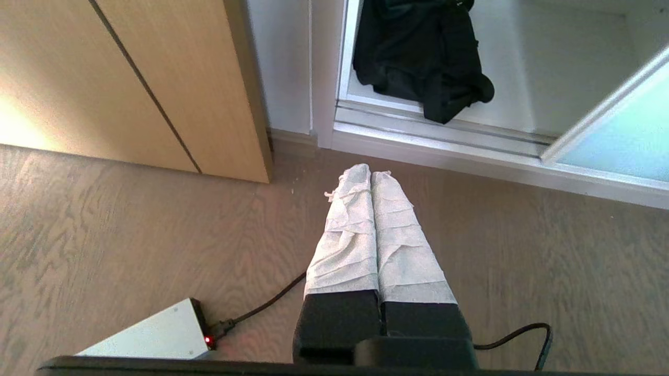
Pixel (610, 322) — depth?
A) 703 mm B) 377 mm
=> A) 703 mm
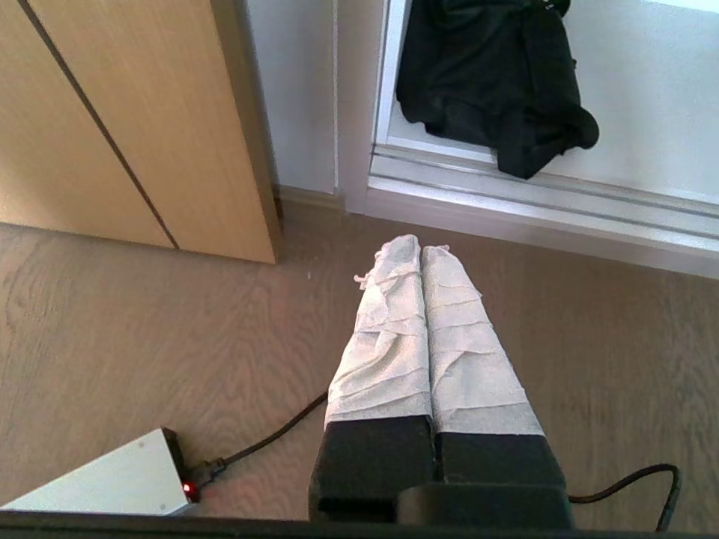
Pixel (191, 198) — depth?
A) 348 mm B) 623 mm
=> B) 623 mm
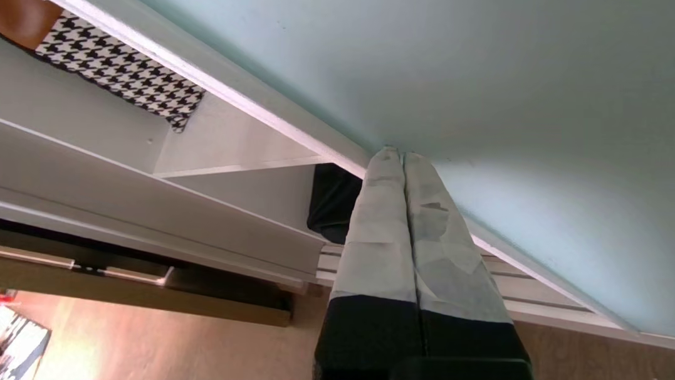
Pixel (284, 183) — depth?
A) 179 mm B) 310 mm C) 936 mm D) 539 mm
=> C) 936 mm
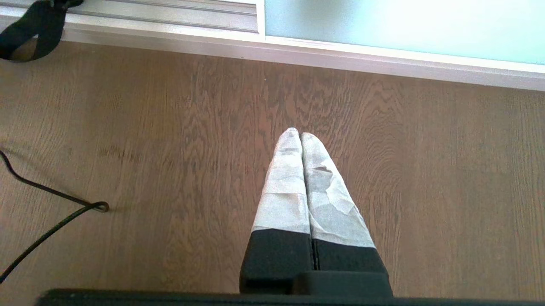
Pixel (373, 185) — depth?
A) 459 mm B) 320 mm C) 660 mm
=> C) 660 mm
